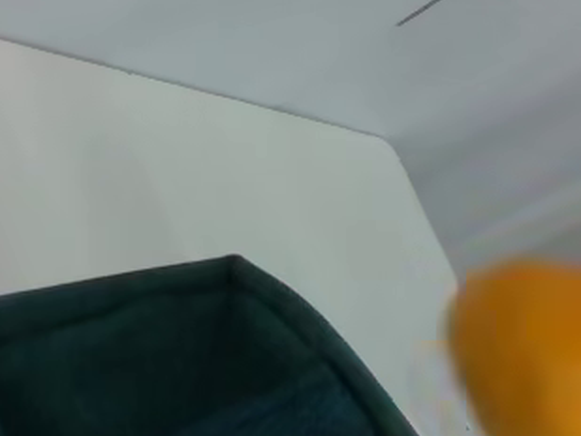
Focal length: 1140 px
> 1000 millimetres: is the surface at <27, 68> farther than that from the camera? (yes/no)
no
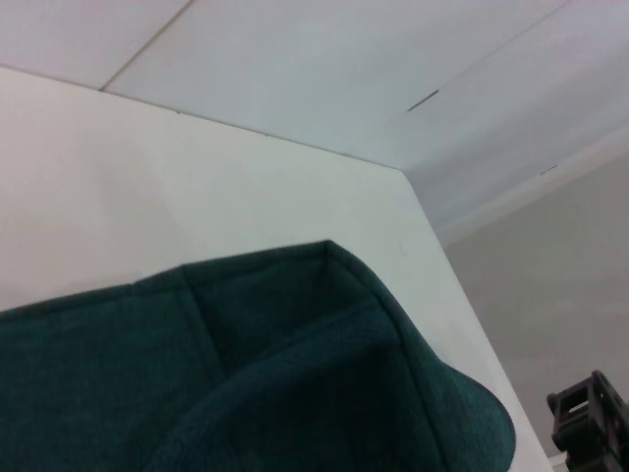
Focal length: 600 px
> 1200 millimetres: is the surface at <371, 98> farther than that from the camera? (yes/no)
no
